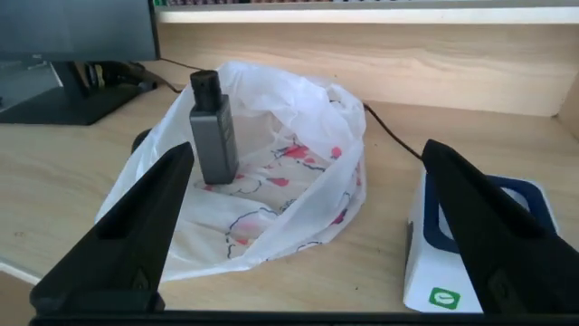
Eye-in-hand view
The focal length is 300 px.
Comparing how far the bag and the scanner are from the camera, the nearer is the scanner.
Going straight from the grey bottle to the scanner covers 26.1 centimeters.
The grey bottle is at a depth of 33.9 centimeters.
